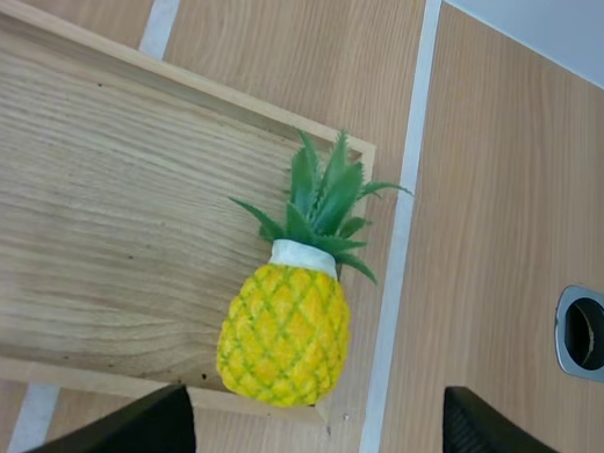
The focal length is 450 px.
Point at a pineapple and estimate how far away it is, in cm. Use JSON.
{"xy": [281, 352], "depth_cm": 18.2}
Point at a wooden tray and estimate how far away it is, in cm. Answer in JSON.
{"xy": [127, 251], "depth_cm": 21.7}
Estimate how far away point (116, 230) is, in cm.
21.6
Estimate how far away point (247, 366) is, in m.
0.183
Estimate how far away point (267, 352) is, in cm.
18.2
